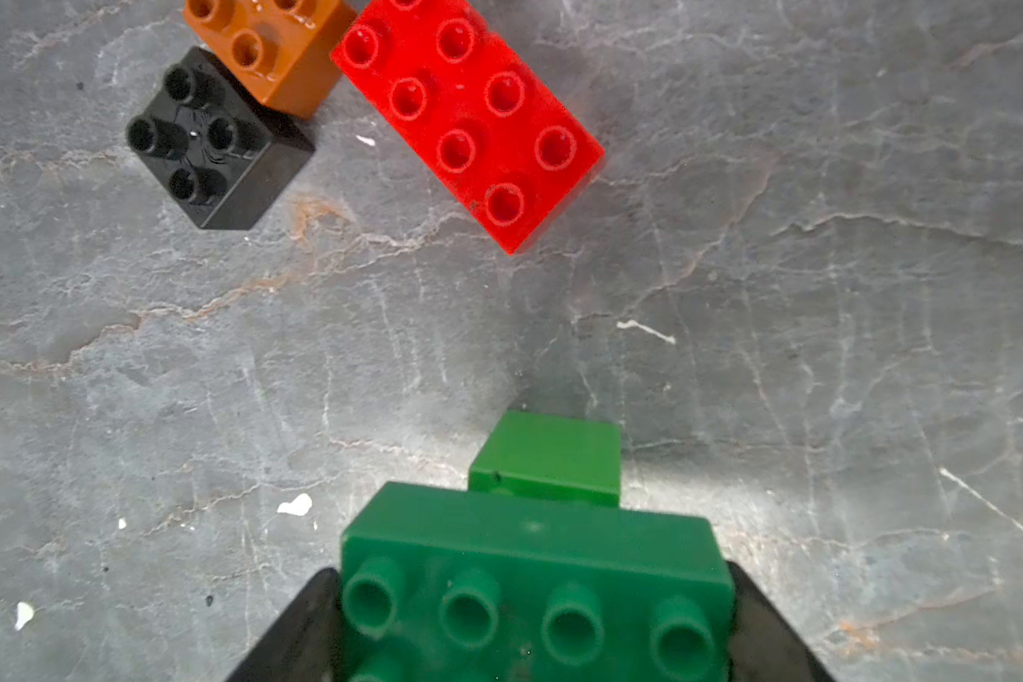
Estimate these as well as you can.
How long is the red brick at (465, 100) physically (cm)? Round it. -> 6 centimeters
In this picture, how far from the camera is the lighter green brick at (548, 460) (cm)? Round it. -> 12 centimeters
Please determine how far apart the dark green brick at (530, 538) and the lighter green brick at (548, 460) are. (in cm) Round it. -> 4 centimeters
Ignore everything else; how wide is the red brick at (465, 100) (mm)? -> 32 millimeters
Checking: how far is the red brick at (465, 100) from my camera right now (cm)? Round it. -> 12 centimeters
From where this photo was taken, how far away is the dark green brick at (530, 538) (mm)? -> 87 millimeters
